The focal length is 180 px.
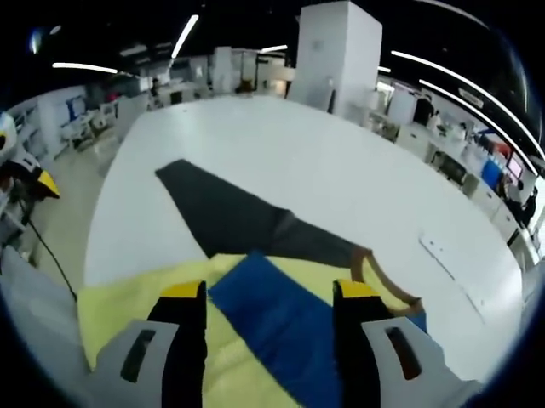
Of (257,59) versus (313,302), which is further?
(257,59)

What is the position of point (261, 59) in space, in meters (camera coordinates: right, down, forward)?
(-0.276, -4.980, 4.734)

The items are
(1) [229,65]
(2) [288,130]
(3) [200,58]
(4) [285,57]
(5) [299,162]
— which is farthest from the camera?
(1) [229,65]

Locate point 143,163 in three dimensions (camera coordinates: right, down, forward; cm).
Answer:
(-36.2, -11.6, 41.8)

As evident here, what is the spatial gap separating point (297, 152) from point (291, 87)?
293.5 cm

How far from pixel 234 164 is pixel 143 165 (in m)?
0.271

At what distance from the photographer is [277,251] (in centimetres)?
24.3

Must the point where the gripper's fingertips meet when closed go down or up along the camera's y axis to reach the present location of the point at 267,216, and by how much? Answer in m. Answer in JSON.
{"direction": "up", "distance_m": 0.035}

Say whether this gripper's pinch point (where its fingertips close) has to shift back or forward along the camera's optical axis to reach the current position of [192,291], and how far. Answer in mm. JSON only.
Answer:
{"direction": "back", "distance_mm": 44}

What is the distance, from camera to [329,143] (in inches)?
23.15

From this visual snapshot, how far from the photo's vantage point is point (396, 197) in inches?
14.48

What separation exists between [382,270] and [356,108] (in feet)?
9.378

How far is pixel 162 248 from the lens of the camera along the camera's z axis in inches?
8.94

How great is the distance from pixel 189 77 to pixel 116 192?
588.3cm

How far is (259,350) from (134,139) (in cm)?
83.6

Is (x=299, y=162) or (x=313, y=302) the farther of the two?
(x=299, y=162)

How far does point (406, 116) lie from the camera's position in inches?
59.27

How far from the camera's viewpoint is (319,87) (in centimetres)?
225.3

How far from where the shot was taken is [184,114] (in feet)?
2.872

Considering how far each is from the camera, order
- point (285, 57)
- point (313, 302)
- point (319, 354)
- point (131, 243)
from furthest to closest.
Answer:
point (285, 57) → point (131, 243) → point (313, 302) → point (319, 354)

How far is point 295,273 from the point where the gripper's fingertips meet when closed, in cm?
9.9

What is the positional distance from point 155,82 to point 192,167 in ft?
19.343

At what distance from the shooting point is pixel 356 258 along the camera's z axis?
9.24 inches

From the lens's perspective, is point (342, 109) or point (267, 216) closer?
point (267, 216)

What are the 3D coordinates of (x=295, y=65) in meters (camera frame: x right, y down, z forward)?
(0.444, -2.444, 2.491)

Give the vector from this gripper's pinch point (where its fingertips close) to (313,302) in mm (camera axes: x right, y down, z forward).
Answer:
(40, 61, 59)

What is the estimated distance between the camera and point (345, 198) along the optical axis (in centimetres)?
34.8
